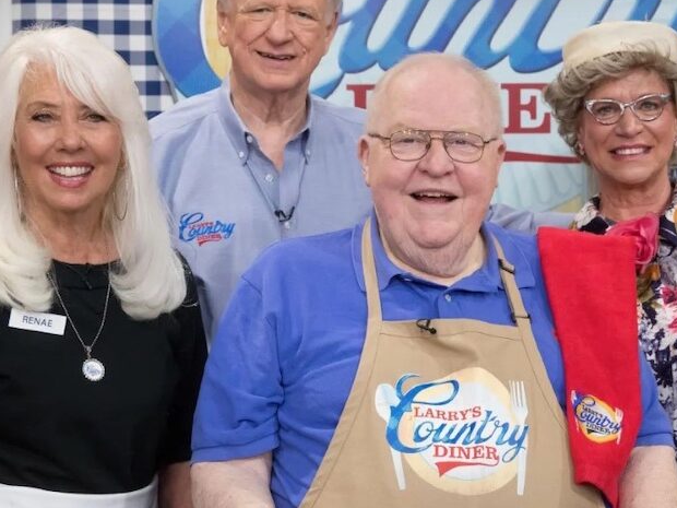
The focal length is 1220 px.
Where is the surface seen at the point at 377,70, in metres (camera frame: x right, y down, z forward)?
(0.13, -0.62, 4.12)

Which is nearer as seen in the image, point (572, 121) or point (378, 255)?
point (378, 255)

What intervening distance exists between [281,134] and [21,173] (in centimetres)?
69

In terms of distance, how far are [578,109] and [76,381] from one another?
3.64ft

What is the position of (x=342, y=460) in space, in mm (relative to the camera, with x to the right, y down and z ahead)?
(6, 318, 1892)

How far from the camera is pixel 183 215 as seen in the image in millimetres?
2559

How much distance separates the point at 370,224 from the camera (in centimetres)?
210

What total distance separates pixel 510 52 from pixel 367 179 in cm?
220

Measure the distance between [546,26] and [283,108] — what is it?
1743 millimetres

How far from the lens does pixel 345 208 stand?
260cm

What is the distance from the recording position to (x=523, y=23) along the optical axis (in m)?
4.10

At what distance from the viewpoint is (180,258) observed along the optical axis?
230 centimetres

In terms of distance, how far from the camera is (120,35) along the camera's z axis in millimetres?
4139

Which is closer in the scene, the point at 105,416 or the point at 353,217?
the point at 105,416

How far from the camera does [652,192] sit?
94.3 inches

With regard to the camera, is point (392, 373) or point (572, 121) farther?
point (572, 121)

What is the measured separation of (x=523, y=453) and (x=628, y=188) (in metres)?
0.72

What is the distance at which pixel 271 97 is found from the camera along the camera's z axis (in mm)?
2605

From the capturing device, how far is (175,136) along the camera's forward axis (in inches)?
105

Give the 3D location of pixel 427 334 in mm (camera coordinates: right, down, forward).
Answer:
(142, 129, 1952)

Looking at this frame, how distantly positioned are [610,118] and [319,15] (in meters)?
0.65
